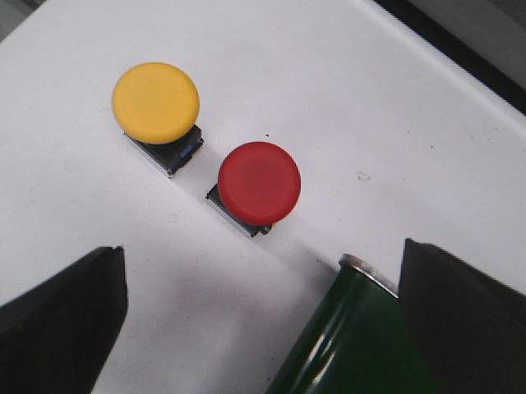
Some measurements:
(1) Which direction would be a mistaken instruction for sliding from the red button seen at (258, 182) over to the yellow button seen at (156, 98) in this image, right or left?
Solution: right
(2) Would the yellow button seen at (156, 98) survive a crop that discards the right half of the image?
Solution: yes
(3) In a y-up frame laid over the photo, is the y component of the offset vector from the red button seen at (258, 182) toward the yellow button seen at (156, 98) positive or negative?
Solution: positive
